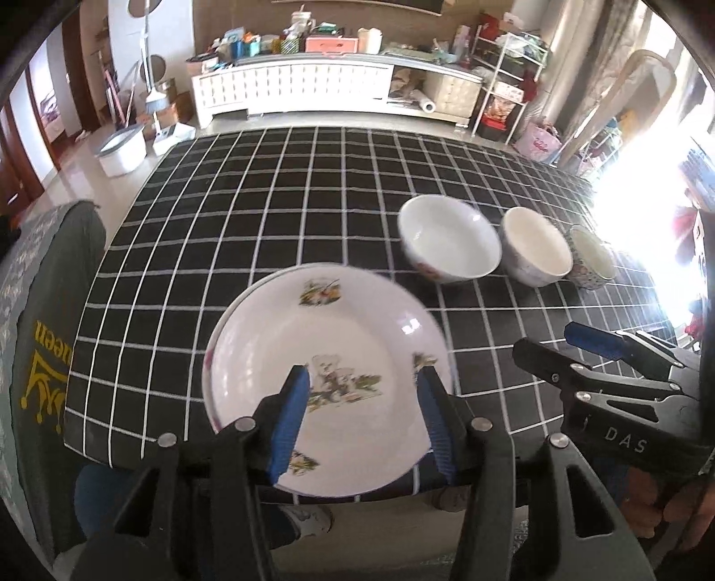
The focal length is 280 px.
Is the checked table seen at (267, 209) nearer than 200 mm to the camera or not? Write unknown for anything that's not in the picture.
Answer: no
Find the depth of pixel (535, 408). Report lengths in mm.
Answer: approx. 230 mm
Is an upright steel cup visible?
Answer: no
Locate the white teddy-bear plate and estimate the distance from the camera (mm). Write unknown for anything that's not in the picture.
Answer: (339, 339), 229 mm
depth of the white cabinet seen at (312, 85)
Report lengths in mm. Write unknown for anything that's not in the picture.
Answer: approx. 1151 mm
